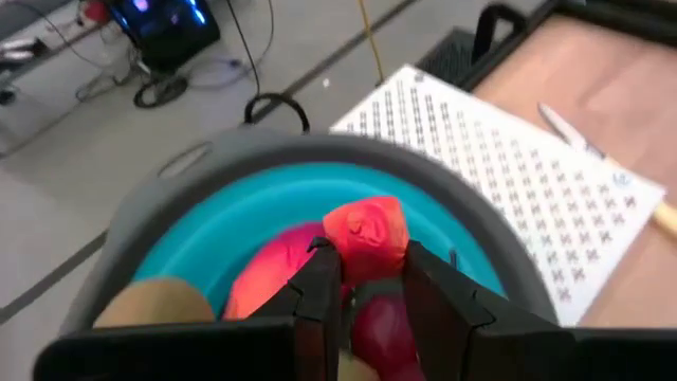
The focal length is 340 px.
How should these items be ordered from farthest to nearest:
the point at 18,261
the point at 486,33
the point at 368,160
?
the point at 18,261 > the point at 486,33 > the point at 368,160

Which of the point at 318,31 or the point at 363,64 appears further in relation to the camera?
the point at 318,31

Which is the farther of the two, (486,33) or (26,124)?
(26,124)

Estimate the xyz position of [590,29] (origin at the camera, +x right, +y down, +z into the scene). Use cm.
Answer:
(36.4, -24.1, 49.4)

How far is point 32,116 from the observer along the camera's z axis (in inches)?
89.03

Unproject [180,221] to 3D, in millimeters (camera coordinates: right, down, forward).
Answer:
(-87, 15, 185)

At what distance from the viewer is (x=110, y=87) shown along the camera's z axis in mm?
2257

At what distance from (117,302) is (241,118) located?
1.825 meters

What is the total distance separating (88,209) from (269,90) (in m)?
1.123

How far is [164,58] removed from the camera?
7.060 ft

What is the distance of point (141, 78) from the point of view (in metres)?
2.230

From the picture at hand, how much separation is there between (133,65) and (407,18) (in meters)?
1.778

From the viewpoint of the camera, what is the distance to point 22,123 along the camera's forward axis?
224.3cm

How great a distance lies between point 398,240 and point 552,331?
0.059m

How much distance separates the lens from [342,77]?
6.147 feet

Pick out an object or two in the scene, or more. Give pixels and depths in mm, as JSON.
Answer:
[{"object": "blue bowl", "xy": [234, 223], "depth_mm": 200}, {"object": "small orange-red fruit", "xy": [367, 235], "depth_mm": 97}]

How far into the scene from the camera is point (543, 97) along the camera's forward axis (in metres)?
0.446

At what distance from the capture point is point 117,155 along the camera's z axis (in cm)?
190.3
